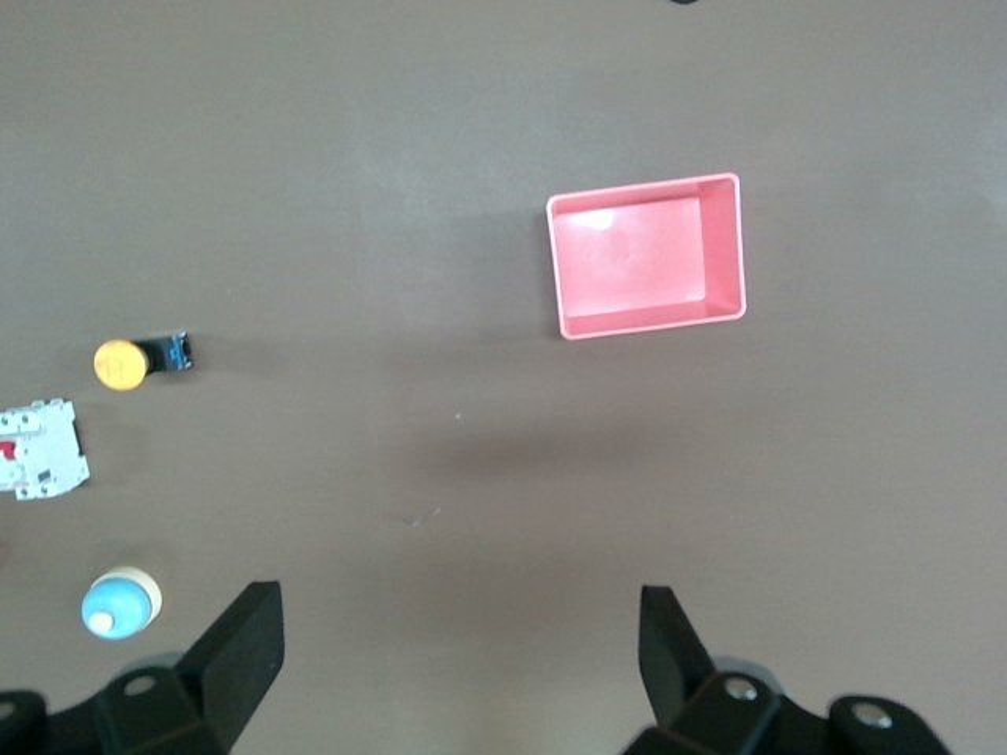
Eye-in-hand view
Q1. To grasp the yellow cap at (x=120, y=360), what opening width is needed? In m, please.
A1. 0.040 metres

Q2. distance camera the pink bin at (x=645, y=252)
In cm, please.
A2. 52.4 centimetres

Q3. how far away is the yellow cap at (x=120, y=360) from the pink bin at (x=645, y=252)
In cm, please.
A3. 43.3 centimetres

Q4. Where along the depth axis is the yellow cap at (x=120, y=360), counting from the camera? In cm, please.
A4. 46.7 centimetres

